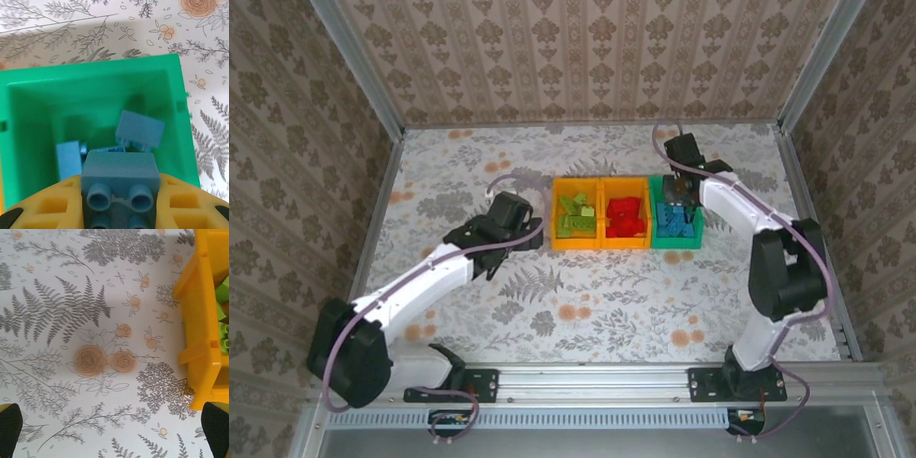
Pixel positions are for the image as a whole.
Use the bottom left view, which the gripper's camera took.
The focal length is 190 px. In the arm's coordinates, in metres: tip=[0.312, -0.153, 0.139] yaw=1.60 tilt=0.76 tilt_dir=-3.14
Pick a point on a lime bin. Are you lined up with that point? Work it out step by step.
Lime bin: at (199, 319)
Spot straight below the gripper: (108, 406)
Offset right in the picture ≈ 0.092 m
Offset up in the picture ≈ 0.083 m
Picture right, in the arm's axes = (cos(yaw), sin(yaw)) = (cos(1.60), sin(1.60)) = (-0.029, 1.000)
Picture up, in the arm's axes = (-sin(yaw), cos(yaw)) = (-1.000, -0.029)
Move = offset right × picture right + offset up × picture up = 0.092 × (-0.029, 1.000) + 0.083 × (-1.000, -0.029) = (-0.086, 0.090) m
Goal = tip + move = (0.312, -0.153) + (-0.086, 0.090) = (0.226, -0.063) m
Distance to move = √((-0.086)² + 0.090²) = 0.124 m
Lined up (within 0.02 m)? 0.124 ≥ 0.02, so no
